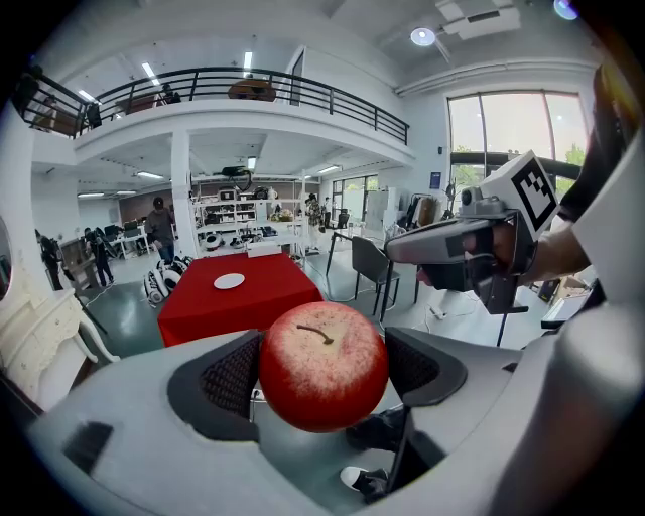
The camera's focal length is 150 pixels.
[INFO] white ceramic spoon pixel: No white ceramic spoon in view.
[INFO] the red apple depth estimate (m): 0.07
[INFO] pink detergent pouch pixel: Pink detergent pouch not visible.
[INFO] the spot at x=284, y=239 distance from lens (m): 3.06
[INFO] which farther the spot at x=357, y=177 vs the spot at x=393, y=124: spot at x=357, y=177
